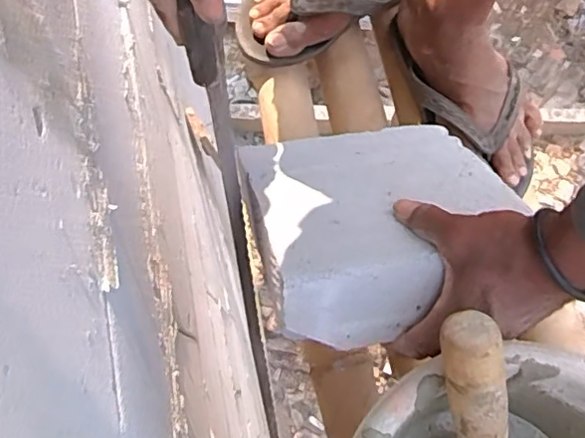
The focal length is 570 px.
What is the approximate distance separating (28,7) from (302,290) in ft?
0.80

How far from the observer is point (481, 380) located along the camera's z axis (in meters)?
0.32

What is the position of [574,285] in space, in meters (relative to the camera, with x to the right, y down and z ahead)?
(0.160, 0.037, 0.323)

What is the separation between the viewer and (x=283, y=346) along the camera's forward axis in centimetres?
280.4

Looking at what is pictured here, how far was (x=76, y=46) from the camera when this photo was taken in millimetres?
447

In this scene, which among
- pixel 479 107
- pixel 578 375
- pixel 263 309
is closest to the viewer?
pixel 578 375

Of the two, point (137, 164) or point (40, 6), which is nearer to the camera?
point (40, 6)

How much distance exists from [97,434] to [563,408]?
12.30 inches

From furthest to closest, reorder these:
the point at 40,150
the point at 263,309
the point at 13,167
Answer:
the point at 263,309
the point at 40,150
the point at 13,167

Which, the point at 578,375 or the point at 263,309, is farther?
the point at 263,309

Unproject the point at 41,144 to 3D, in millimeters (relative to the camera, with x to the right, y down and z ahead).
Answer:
(-146, -43, 331)

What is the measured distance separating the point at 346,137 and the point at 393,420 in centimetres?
25.9

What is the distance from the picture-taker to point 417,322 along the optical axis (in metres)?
0.39

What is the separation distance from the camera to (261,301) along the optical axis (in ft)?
9.18

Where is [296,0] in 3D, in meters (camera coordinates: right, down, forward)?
(0.005, -0.225, 0.586)

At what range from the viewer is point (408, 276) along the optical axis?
1.231 feet

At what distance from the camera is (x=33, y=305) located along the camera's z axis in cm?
27.6

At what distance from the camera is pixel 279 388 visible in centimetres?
273.2

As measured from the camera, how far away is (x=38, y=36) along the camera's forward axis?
35.8 centimetres

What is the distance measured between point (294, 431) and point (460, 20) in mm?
2461

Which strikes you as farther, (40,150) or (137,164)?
(137,164)

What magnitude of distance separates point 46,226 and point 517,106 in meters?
0.46

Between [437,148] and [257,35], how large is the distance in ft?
0.77
